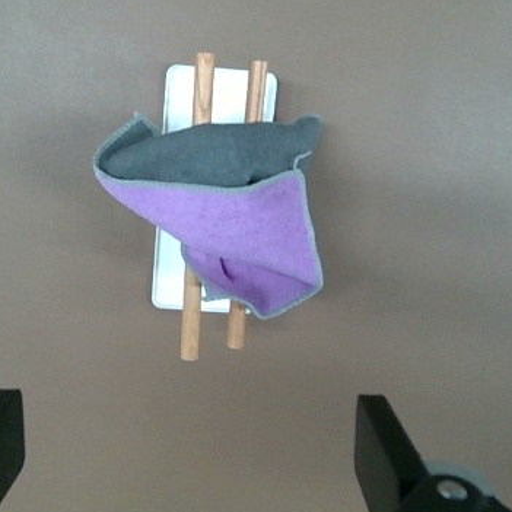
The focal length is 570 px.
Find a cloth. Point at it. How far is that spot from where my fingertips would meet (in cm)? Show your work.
Where the fingertips would meet: at (190, 427), depth ≈ 16.4 cm
Cloth: at (223, 185), depth ≈ 40.6 cm
Forward = object depth − fingertip depth = 40.6 − 16.4 = 24.2 cm
Right of the fingertips ≈ 0.9 cm
Down from the fingertips ≈ -8.2 cm
Distance = √(forward² + right² + down²) = √(24.2² + 0.9² + (-8.2)²) = 25.6 cm
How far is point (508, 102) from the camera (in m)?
0.566
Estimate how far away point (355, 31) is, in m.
0.550
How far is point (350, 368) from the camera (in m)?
0.602
